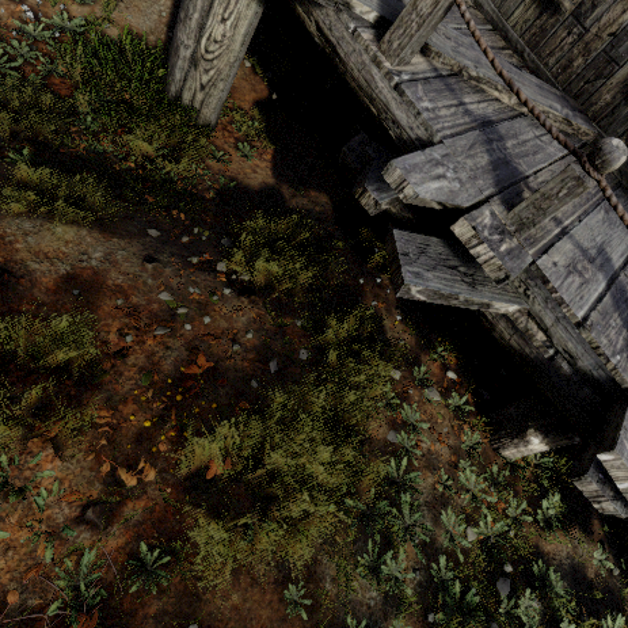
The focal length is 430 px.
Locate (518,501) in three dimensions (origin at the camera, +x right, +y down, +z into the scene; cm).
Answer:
(172, 154, 367)

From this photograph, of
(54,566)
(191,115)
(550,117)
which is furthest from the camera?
(191,115)

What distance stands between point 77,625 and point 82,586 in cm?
15

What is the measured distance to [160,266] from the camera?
3.43 metres

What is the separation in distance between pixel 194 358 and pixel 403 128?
2193mm

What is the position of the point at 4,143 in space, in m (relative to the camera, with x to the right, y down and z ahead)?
(-2.66, -1.50, 3.82)

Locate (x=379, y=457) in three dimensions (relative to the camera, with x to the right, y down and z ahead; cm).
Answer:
(46, 98, 310)

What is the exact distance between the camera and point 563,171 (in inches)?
99.5

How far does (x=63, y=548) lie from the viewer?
91.4 inches

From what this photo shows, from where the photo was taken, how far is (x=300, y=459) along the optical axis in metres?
2.80

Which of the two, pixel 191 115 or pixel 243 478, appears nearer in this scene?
pixel 243 478

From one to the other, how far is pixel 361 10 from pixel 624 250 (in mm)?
2920

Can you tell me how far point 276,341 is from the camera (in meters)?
3.48

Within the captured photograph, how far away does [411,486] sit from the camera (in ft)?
10.9

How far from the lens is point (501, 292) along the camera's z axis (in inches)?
116

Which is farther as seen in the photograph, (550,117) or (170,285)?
(550,117)

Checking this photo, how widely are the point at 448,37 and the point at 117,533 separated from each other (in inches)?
165

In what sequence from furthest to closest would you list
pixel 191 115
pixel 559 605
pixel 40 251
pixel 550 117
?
1. pixel 191 115
2. pixel 550 117
3. pixel 559 605
4. pixel 40 251

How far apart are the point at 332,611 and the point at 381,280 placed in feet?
9.23

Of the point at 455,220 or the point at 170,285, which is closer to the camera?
the point at 455,220

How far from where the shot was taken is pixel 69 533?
7.69 feet

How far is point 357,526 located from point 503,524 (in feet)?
4.23

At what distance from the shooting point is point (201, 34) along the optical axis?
13.2 ft
